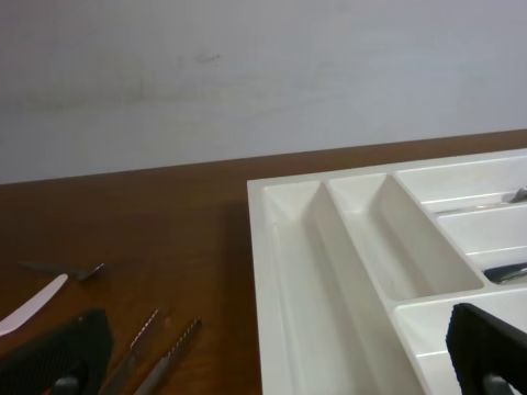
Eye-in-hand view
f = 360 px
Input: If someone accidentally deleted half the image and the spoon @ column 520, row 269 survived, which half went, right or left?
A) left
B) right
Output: A
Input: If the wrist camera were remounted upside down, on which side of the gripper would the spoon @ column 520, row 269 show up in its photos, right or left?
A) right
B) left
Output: B
